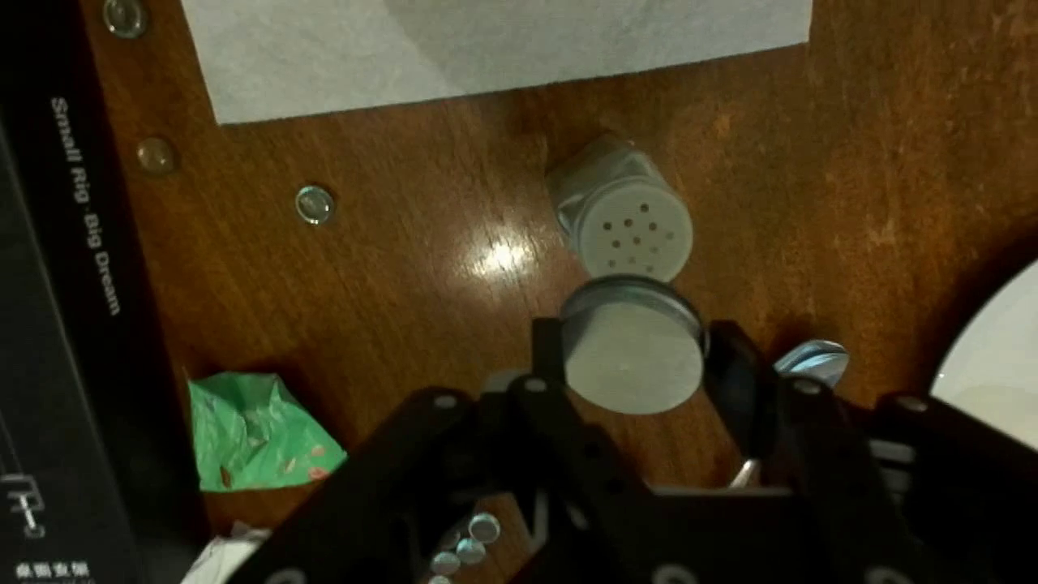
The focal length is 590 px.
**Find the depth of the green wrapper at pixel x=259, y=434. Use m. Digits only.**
0.318

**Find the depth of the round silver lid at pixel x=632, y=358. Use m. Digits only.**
0.163

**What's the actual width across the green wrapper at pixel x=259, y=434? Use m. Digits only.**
0.073

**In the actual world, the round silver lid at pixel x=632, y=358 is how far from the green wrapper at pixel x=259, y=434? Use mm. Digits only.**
238

